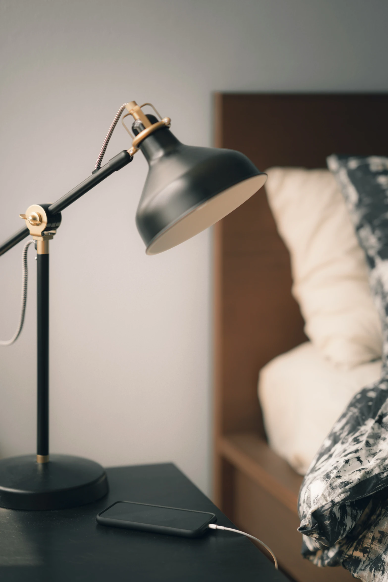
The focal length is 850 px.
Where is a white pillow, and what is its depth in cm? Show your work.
Pixel: (326, 265)
Endpoints: (293, 169), (358, 363)
Apparent span = √((358 − 293)² + (363 − 169)²) = 205 px
Actual span ≈ 34.1 cm
Depth = focal length × actual span / apparent span = 850 × 34.1 / 205 = 141.4 cm
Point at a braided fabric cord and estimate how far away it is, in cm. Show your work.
Pixel: (109, 137)
Endpoints: (95, 169), (123, 103)
Apparent span = √((123 − 95)² + (169 − 103)²) = 72 px
Actual span ≈ 8.0 cm
Depth = focal length × actual span / apparent span = 850 × 8.0 / 72 = 94.4 cm
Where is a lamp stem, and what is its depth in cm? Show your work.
Pixel: (42, 352)
Endpoints: (42, 240), (42, 462)
Apparent span = 462 − 240 = 222 px
Actual span ≈ 26.1 cm
Depth = focal length × actual span / apparent span = 850 × 26.1 / 222 = 99.9 cm
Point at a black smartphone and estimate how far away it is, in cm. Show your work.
Pixel: (156, 518)
Endpoints: (98, 514), (215, 522)
Apparent span = √((215 − 98)² + (522 − 514)²) = 117 px
Actual span ≈ 12.7 cm
Depth = focal length × actual span / apparent span = 850 × 12.7 / 117 = 92.3 cm
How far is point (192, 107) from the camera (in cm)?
145.2
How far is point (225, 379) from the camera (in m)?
1.474
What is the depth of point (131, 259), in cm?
143.4
